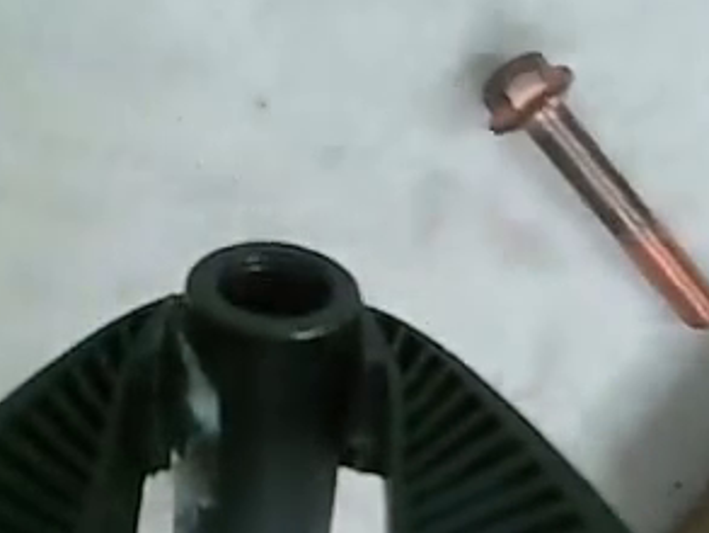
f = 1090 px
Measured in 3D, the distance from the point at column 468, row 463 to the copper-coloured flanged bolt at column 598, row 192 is fourteen centimetres.
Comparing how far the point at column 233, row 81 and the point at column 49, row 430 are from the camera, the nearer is the point at column 49, row 430.
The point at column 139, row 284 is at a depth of twenty-four centimetres.
